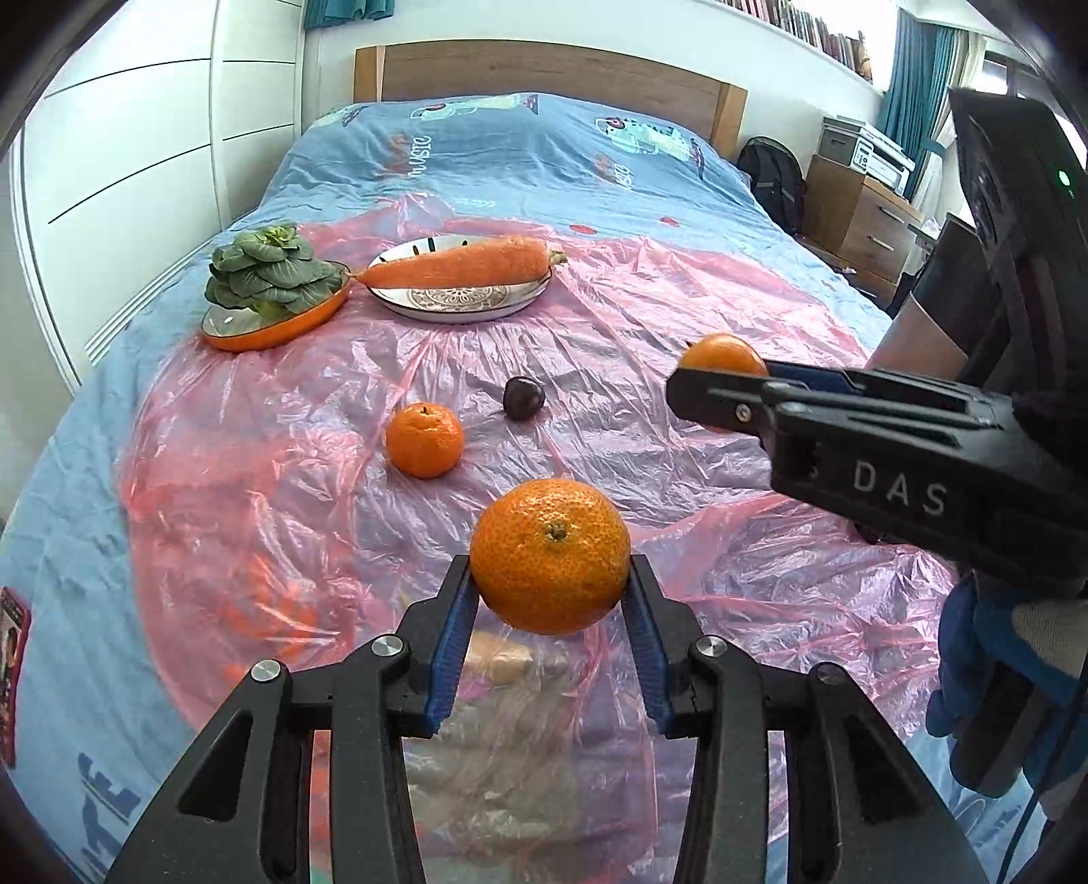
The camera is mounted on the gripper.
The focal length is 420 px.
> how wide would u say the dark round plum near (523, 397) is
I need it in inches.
about 1.1 in
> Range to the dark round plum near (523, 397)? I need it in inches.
about 10.5 in
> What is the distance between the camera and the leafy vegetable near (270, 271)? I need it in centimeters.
about 29.7 cm
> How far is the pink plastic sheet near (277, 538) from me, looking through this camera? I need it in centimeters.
about 18.1 cm
